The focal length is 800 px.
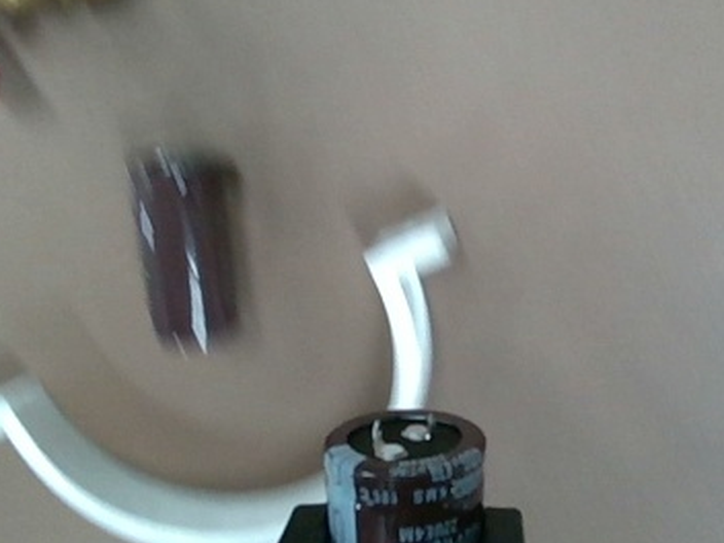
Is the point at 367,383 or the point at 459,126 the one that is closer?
the point at 459,126

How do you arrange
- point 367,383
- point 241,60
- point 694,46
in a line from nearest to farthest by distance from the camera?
1. point 694,46
2. point 241,60
3. point 367,383

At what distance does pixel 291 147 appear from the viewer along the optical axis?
0.276 metres

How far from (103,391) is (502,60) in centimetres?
19.8

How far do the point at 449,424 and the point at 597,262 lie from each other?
135 mm

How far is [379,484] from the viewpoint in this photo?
5.45 inches

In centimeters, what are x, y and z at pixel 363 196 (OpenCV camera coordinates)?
(0.1, -2.6, 27.7)

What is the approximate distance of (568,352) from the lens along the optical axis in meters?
0.281

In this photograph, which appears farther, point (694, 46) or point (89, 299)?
point (89, 299)

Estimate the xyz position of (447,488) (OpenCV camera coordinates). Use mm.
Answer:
(15, 38, 139)

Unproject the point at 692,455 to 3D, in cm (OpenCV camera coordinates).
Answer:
(12.3, 6.9, 28.5)

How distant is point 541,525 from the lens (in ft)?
1.006

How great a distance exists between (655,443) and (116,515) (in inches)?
8.05

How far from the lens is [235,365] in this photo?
0.309 metres

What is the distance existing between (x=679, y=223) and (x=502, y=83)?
0.076 m

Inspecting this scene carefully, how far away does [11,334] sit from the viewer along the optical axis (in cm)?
32.2

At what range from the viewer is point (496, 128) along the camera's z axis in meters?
0.260

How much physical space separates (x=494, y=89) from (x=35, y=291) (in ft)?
0.611

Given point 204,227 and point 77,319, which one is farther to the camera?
point 77,319

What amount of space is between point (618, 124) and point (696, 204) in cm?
3.8

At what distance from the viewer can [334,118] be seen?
0.270 metres

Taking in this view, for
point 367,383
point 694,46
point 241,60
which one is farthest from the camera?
point 367,383

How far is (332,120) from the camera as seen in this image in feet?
0.888
